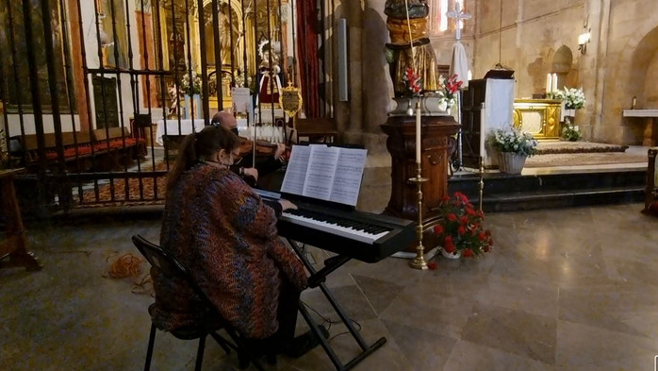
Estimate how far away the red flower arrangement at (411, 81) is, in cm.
341.8
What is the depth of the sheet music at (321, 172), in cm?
204.1
